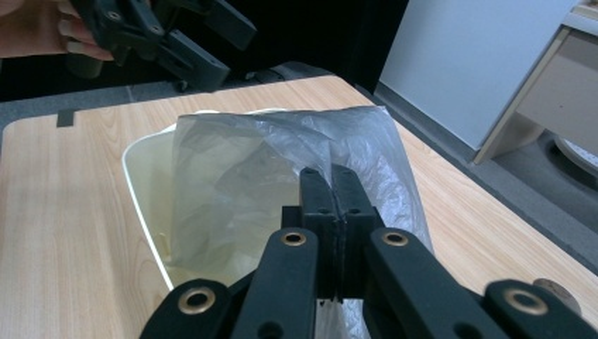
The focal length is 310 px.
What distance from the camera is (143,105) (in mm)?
514

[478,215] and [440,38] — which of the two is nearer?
[478,215]

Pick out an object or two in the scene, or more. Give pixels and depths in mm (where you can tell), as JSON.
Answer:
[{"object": "bin", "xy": [144, 205]}, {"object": "bag", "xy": [282, 175], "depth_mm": 132}]

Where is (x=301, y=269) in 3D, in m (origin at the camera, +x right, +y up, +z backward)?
(0.001, -0.020, -0.060)

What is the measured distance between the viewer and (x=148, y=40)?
19.6 cm

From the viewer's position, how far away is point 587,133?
1144mm

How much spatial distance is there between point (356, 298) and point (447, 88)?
168.3 cm

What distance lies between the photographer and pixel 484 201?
17.80 inches

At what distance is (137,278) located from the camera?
0.979 ft

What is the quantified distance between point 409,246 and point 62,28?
0.267 metres

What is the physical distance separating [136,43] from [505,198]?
1.567m

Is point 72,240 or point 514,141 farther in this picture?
point 514,141

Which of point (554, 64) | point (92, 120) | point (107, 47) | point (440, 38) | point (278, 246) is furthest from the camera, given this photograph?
point (440, 38)

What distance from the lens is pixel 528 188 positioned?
143.0cm

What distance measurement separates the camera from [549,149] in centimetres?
170.8

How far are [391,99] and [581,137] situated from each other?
906mm

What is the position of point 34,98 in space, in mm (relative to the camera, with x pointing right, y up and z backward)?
(-1115, 301, -1287)

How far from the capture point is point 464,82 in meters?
1.446
